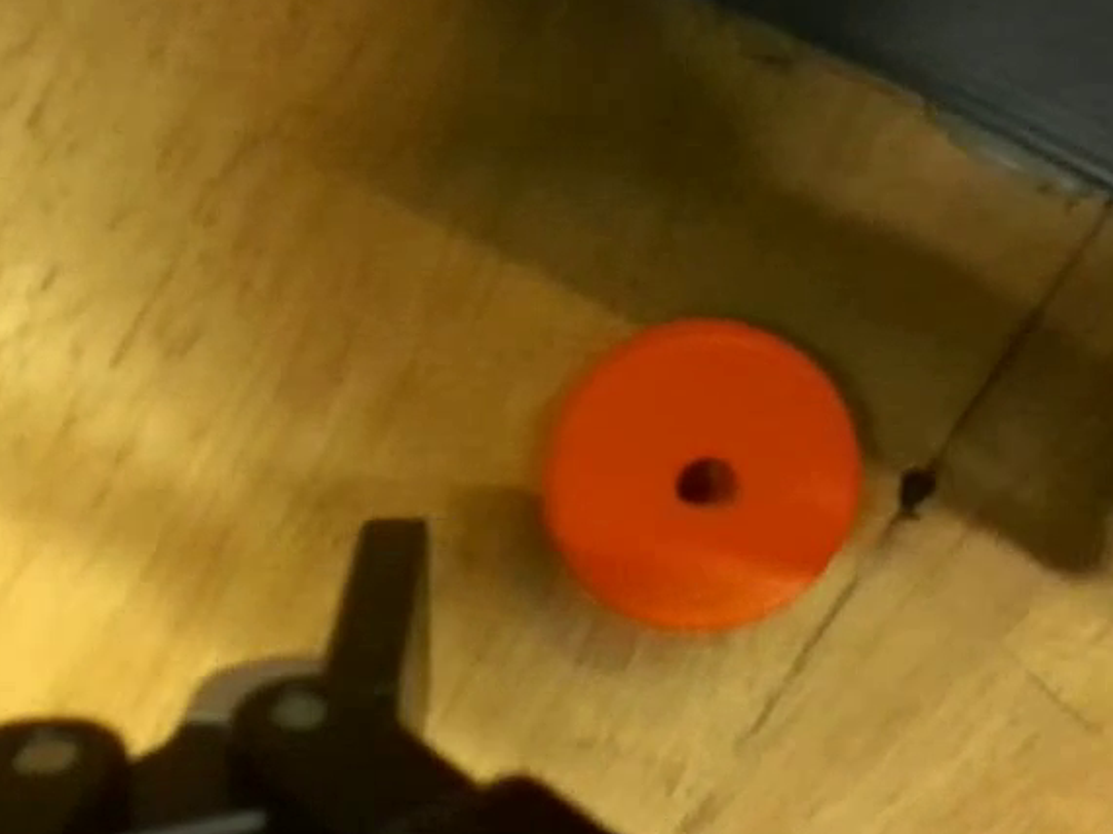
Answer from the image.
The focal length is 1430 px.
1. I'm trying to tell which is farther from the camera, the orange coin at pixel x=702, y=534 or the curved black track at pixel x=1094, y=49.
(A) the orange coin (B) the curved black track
(A)
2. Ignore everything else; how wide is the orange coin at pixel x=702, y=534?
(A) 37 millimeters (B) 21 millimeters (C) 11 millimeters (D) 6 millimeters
(A)
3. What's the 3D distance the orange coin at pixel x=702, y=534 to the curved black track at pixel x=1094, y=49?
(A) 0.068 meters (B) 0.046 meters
(A)
